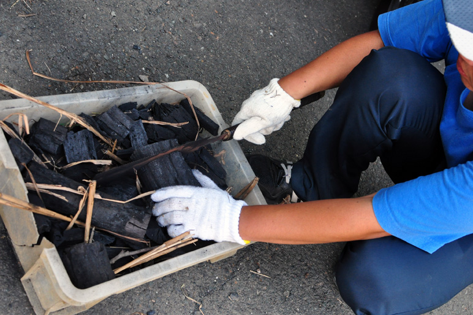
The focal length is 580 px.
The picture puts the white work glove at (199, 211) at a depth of 1.2 meters.
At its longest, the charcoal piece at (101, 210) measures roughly 0.3 meters.
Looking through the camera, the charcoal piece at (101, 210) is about 1.2 meters away.
